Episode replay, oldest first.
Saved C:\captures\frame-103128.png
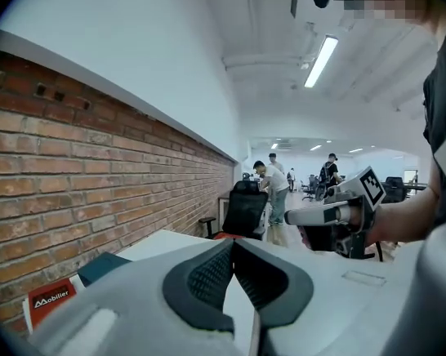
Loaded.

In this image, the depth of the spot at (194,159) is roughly 1.19 m.
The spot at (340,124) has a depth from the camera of 2.37 m.
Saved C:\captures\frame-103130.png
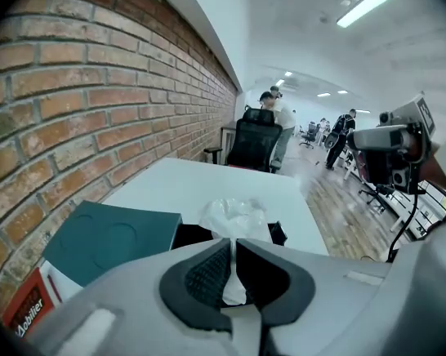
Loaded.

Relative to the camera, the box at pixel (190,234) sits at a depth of 0.20 m.
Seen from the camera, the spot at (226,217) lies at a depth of 0.12 m.
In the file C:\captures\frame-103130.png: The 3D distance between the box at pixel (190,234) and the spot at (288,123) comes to 2.53 m.
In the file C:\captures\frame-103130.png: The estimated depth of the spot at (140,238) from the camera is 0.15 m.
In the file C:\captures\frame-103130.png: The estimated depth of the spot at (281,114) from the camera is 2.01 m.
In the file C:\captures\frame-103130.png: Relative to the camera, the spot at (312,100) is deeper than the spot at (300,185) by 1.66 m.
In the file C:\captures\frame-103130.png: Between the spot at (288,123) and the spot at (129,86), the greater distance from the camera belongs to the spot at (288,123).
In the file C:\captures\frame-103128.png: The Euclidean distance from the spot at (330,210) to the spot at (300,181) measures 5.58 m.
